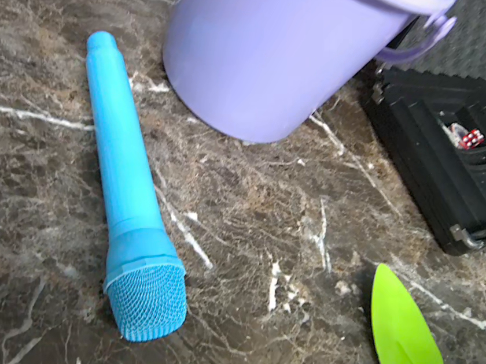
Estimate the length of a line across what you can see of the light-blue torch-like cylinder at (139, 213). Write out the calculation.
Actual span ≈ 18.6 cm
Edges: (128, 77), (150, 340)
Apparent span = √((150 - 128)² + (340 - 77)²) = 264 px
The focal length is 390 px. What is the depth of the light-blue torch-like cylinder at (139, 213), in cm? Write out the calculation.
Depth = focal length · actual span / apparent span = 390 · 18.6 / 264 = 27.5 cm
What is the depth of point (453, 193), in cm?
44.6
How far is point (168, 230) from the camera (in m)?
0.29
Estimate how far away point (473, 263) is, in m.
0.43
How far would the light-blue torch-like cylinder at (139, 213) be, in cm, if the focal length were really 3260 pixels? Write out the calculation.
Depth = focal length · actual span / apparent span = 3260 · 18.6 / 264 = 229.7 cm
